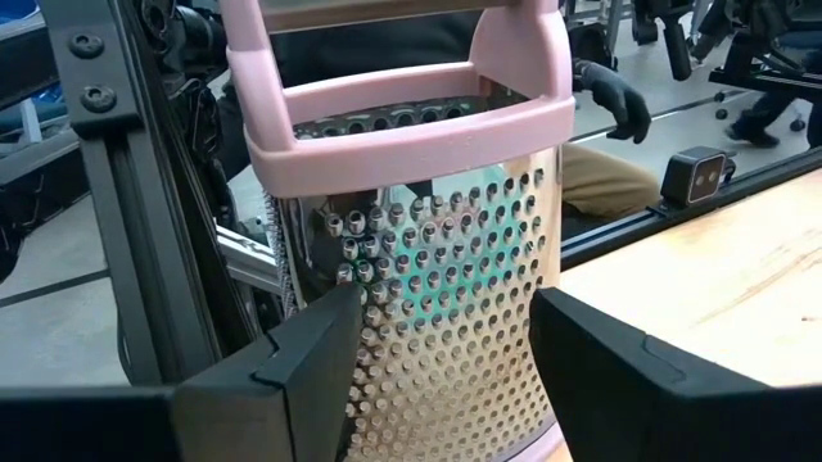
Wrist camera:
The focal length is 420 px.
Q1. What's the left-right separation from the fingertips to the pink-handled grater (cm)? Use a full sentence.
A1. To be in line with the pink-handled grater, the fingertips should slide 0.4 centimetres right.

Q2. tcp to the pink-handled grater along the approach axis, how far
Answer in cm. Use a full sentence.
A2. Counting only the direction the gripper points, the pink-handled grater is ahead of the jaw tips by 3.1 centimetres.

Q3. How far above or below the gripper's pointing line is the pink-handled grater in the wrist camera image (cm)? Use a full sentence.
A3. The up/down offset of the pink-handled grater from the tool axis, in the gripper frame, is 4.0 centimetres up.

